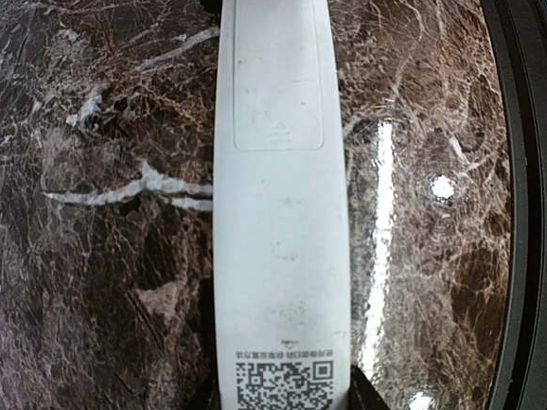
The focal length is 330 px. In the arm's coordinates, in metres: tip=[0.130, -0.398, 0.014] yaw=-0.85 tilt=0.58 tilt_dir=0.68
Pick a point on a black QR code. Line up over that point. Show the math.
Black QR code: at (284, 398)
Spot straight below the gripper: (285, 382)
Gap right in the picture ≈ -0.001 m
Gap up in the picture ≈ 0.002 m
Picture right, in the arm's axes = (cos(yaw), sin(yaw)) = (cos(-0.85), sin(-0.85)) = (0.660, -0.751)
Picture up, in the arm's axes = (-sin(yaw), cos(yaw)) = (0.751, 0.660)
Move = gap right × picture right + gap up × picture up = -0.001 × (0.660, -0.751) + 0.002 × (0.751, 0.660) = (0.001, 0.002) m
Goal = tip + move = (0.130, -0.398) + (0.001, 0.002) = (0.131, -0.396) m
Length of the move = √(0.001² + 0.002²) = 0.002 m
Lined up before the move (within 0.02 m)? 0.002 < 0.02, so yes
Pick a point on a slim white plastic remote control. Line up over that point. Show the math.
Slim white plastic remote control: at (282, 294)
Spot straight below the gripper: (285, 382)
Gap right in the picture ≈ -0.001 m
Gap up in the picture ≈ 0.030 m
Picture right, in the arm's axes = (cos(yaw), sin(yaw)) = (cos(-0.85), sin(-0.85)) = (0.660, -0.751)
Picture up, in the arm's axes = (-sin(yaw), cos(yaw)) = (0.751, 0.660)
Move = gap right × picture right + gap up × picture up = -0.001 × (0.660, -0.751) + 0.030 × (0.751, 0.660) = (0.022, 0.021) m
Goal = tip + move = (0.130, -0.398) + (0.022, 0.021) = (0.152, -0.377) m
Length of the move = √(0.022² + 0.021²) = 0.030 m
Lined up before the move (within 0.02 m)? 0.030 ≥ 0.02, so no
